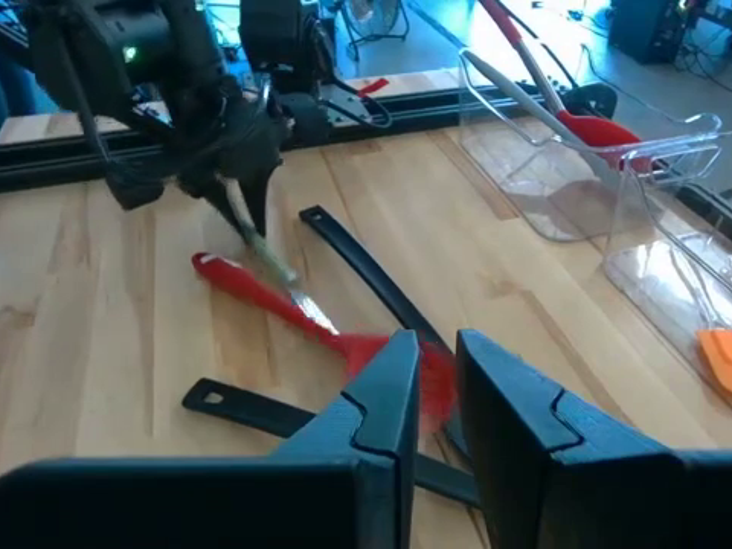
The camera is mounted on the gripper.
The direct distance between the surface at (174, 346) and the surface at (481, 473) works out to 13.3 inches.
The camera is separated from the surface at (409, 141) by 24.4 inches.
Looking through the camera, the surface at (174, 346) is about 15.1 inches away.
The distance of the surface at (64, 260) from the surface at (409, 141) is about 15.4 inches.
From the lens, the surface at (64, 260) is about 18.2 inches away.
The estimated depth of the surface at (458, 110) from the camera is 25.3 inches.
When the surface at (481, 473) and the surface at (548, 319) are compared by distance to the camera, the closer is the surface at (481, 473).
